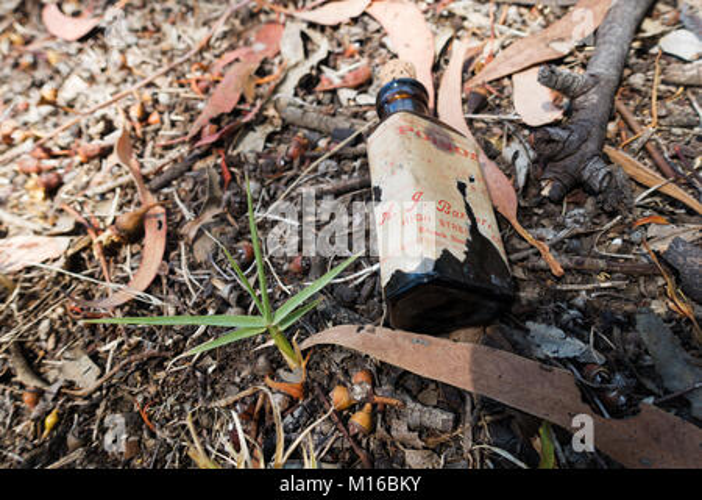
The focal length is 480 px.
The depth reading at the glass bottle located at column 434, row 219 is 200 millimetres.
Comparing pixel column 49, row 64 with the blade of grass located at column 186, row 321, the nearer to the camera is the blade of grass located at column 186, row 321.
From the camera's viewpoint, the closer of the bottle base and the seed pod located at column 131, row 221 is the bottle base.
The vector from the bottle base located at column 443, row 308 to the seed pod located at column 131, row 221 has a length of 180 millimetres.
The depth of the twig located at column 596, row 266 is 218 millimetres.
